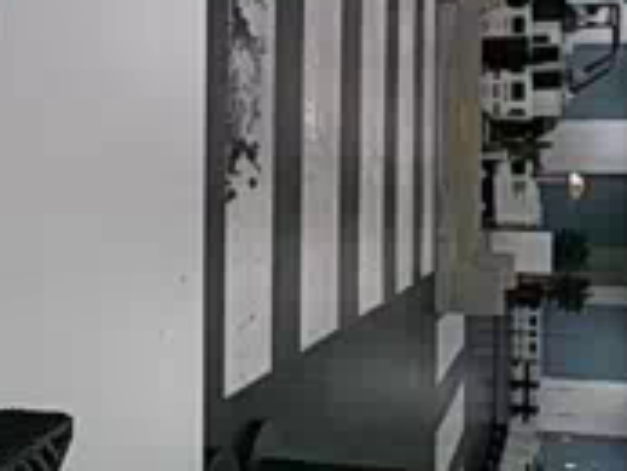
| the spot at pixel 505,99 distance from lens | 8.817 m |
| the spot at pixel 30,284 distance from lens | 0.414 m |
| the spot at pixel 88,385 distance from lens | 0.465 m |
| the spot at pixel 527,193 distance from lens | 9.158 m |
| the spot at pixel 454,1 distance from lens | 6.504 m |
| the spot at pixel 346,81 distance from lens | 3.723 m |
